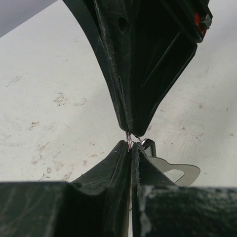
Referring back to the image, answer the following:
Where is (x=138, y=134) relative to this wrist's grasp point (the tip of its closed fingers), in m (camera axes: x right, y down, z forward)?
(0.006, -0.007, 0.006)

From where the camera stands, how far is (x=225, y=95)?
35.7 centimetres

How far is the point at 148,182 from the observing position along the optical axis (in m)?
0.08

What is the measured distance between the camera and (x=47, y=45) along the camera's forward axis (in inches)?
22.50

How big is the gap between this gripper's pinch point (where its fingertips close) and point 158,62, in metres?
0.06

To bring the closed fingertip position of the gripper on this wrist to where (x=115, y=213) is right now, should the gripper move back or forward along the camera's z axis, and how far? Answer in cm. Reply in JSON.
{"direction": "back", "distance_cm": 7.5}

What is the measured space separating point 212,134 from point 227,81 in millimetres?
126

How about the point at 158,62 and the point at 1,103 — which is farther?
the point at 1,103

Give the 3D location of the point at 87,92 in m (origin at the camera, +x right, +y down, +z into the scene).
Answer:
(-0.060, -0.052, 0.428)

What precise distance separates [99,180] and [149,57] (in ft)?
0.28

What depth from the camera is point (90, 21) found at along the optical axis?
13.2 cm

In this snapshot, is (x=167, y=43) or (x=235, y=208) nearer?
(x=235, y=208)

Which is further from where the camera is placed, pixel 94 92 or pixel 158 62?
pixel 94 92

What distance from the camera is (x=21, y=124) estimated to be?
40.6 cm

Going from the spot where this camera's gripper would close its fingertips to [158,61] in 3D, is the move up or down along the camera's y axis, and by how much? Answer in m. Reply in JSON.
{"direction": "up", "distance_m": 0.056}

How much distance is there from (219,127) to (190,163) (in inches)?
3.17

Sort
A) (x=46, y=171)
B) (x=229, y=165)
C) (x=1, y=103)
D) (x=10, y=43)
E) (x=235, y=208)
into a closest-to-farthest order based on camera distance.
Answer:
(x=235, y=208), (x=229, y=165), (x=46, y=171), (x=1, y=103), (x=10, y=43)

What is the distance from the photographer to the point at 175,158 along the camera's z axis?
0.30 meters

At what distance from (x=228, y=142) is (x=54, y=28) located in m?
0.55

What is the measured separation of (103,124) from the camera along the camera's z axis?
368 millimetres

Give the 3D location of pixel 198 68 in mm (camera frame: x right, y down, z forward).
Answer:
(160, -100, 413)

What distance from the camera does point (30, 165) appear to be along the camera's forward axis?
0.34m

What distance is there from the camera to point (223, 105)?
34.4 centimetres

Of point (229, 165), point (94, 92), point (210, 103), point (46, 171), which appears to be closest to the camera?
point (229, 165)

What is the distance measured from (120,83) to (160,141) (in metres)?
0.20

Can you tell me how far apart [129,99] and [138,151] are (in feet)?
0.12

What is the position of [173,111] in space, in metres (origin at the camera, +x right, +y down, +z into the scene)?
(0.095, -0.012, 0.356)
